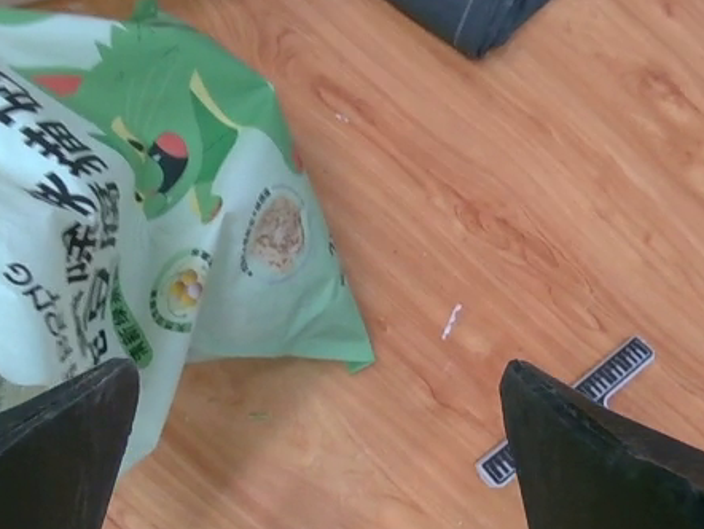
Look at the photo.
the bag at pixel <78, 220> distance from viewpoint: 0.207 m.
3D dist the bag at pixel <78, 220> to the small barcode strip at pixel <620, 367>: 0.353 m.
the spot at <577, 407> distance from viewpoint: 0.111 m.
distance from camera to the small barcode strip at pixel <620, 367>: 0.415 m.
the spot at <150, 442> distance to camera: 0.257 m.
